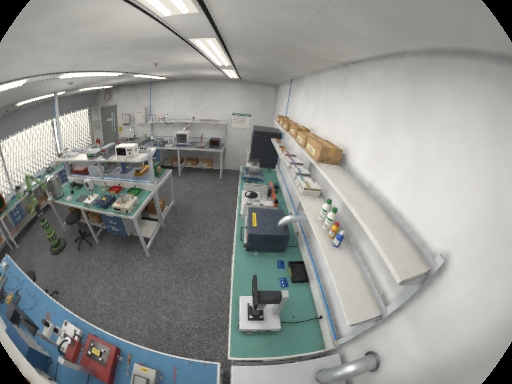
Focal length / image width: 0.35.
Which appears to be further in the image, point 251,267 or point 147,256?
point 147,256

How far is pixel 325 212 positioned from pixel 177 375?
1.454 metres

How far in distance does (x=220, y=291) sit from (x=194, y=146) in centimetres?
350.9

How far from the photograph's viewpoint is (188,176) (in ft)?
14.882

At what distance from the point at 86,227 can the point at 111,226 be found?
1.408 meters

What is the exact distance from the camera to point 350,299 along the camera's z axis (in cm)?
64.2

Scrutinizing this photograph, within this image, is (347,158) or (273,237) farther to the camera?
(273,237)

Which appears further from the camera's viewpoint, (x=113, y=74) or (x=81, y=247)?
(x=81, y=247)

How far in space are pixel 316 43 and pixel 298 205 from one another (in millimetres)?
1656

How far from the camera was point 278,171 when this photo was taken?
318.4cm

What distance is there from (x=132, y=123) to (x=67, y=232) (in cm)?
365.8

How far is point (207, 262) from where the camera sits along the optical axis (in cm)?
235.0

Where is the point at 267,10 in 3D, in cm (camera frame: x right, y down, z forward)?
(5.2, -81.5, 50.5)

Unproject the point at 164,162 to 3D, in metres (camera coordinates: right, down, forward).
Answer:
(-2.681, -0.864, 4.722)

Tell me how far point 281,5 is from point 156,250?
9.857ft

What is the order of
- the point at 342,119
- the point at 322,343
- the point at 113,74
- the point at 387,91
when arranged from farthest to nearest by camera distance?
the point at 113,74, the point at 342,119, the point at 322,343, the point at 387,91

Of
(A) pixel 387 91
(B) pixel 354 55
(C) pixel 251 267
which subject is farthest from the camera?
(C) pixel 251 267

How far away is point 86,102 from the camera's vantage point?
327.3 cm

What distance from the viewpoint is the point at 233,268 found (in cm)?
144.8

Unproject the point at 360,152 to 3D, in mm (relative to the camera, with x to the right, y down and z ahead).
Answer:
(671, -254, 994)

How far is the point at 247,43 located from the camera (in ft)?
3.418

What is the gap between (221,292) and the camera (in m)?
1.970

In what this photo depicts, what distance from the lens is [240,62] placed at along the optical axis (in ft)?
5.904
